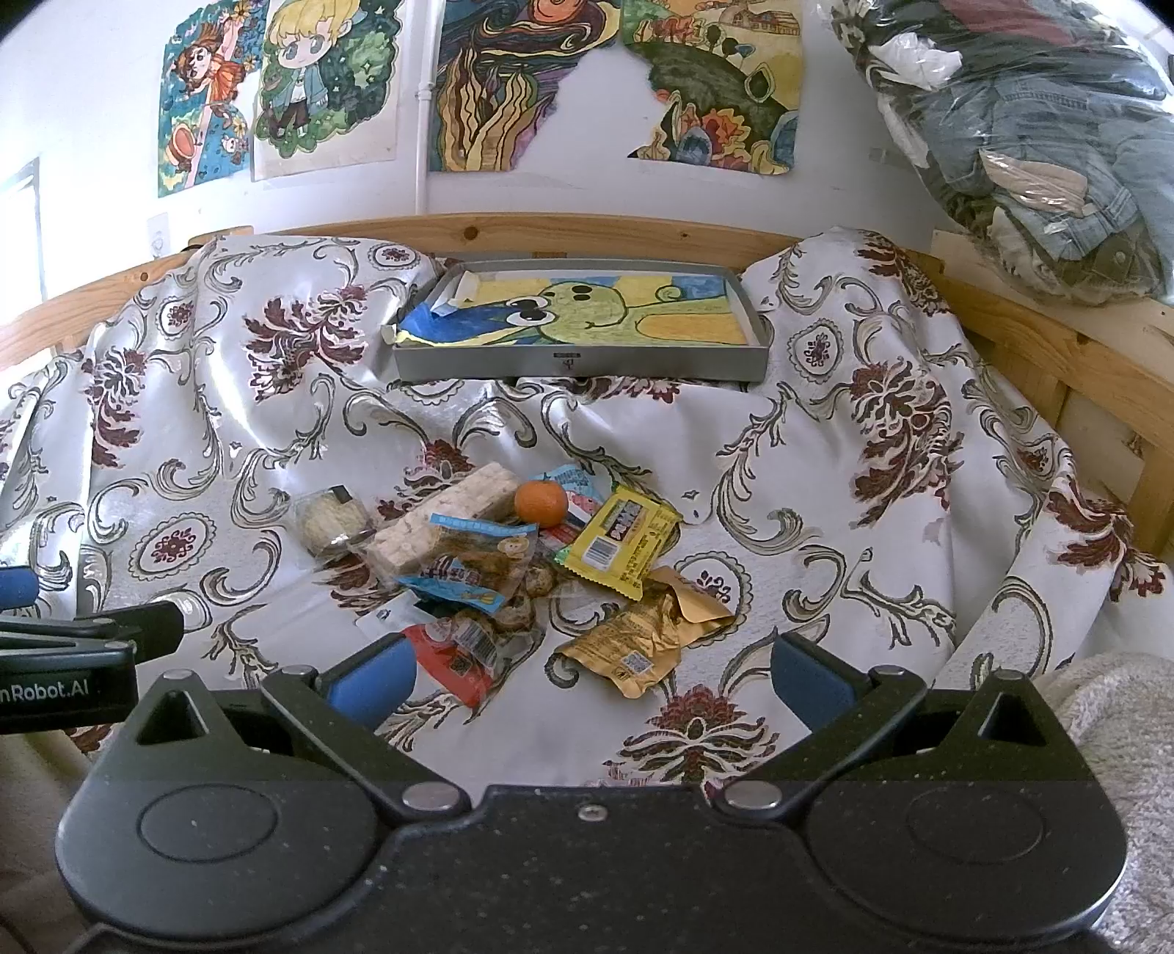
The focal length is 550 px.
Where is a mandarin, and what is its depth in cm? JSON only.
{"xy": [541, 503], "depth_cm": 36.3}
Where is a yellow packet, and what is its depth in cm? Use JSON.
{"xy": [621, 547], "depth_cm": 35.6}
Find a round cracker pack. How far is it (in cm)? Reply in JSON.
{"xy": [331, 518], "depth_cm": 36.1}
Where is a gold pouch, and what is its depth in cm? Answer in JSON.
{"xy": [650, 635], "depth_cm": 29.5}
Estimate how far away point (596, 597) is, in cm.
33.7
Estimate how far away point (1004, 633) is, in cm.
20.3
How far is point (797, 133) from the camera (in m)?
0.623
